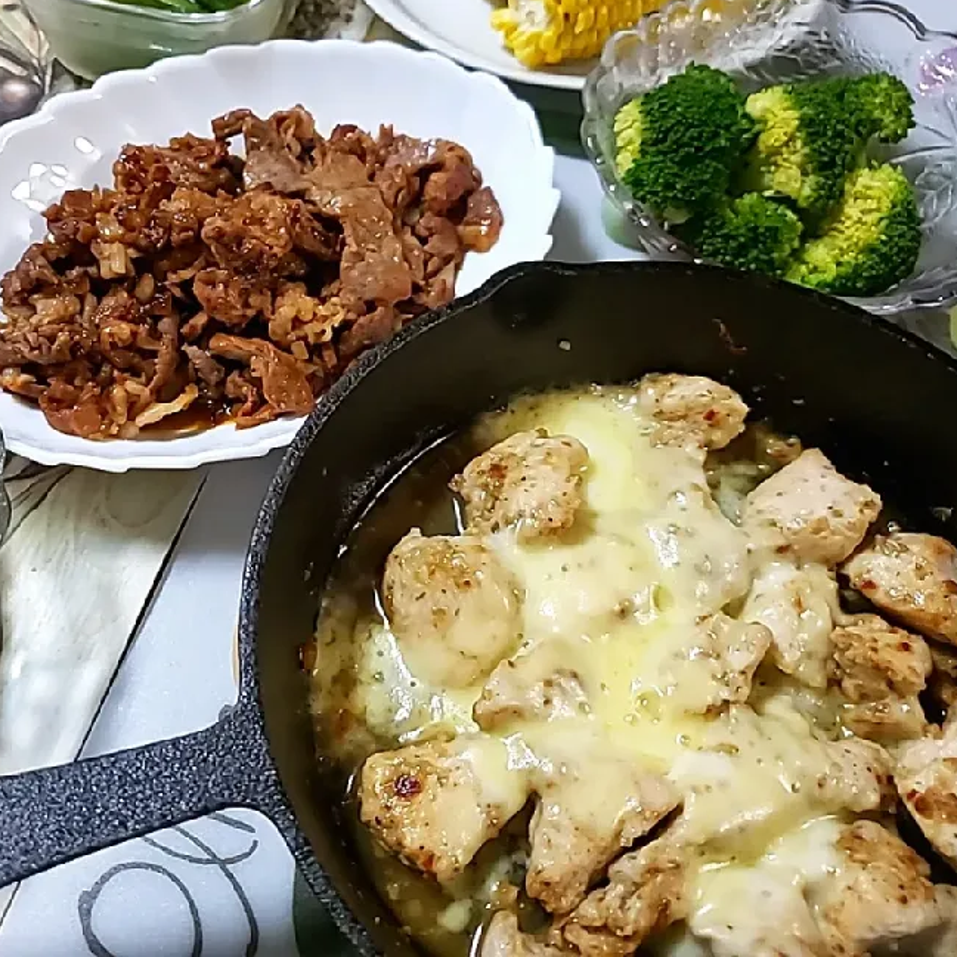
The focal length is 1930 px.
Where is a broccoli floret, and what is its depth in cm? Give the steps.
Location: (821, 135)
Edge pixels: (748, 177), (906, 86)
Size in the image = √((906 − 748)² + (177 − 86)²) = 182 px
Real size ≈ 6.4 cm
Distance = focal length × real size / size in the image = 1930 × 6.4 / 182 = 67.9 cm
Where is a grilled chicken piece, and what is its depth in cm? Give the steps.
Location: (440, 801)
Edge pixels: (362, 817), (527, 781)
Size in the image = √((527 − 362)² + (817 − 781)²) = 169 px
Real size ≈ 4.7 cm
Distance = focal length × real size / size in the image = 1930 × 4.7 / 169 = 53.7 cm
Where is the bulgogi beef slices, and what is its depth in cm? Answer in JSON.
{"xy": [231, 276], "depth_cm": 66.5}
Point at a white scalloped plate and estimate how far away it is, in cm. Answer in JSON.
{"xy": [163, 112], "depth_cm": 73.2}
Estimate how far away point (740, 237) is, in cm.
67.2
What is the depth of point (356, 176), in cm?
69.1
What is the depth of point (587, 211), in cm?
73.1
